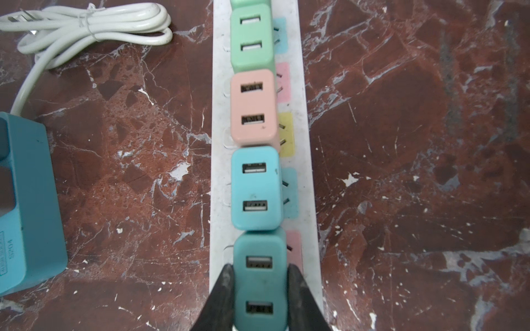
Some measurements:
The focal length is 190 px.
Would you say the white power strip is closer to the viewer than the teal plug at (259, 286), or farther from the viewer?

farther

Does the mint green plug at (250, 37) need to move down or up in the image so that it reaches the light blue plug at (255, 186)?

down

If the gripper picked up the white power strip, would it bring it closer to the camera or farther from the camera to place it at the light blue plug at (255, 186)?

closer

In this gripper camera view, is the light blue plug at (255, 186) too wide to fit between fingers that open to 0.011 meters?

Yes.

Judging by the image, which way, down or up, should the white power strip go to reach the light blue plug at (255, 186)?

down

Which vertical direction in the frame gets the pink plug at (252, 105) over to the light blue plug at (255, 186)?

down

To get the pink plug at (252, 105) over to the white power strip, would it have to move closer to the camera or farther from the camera?

farther

To get the white power strip to the teal plug at (259, 286), which way does it have to go in the frame: down or up?

down

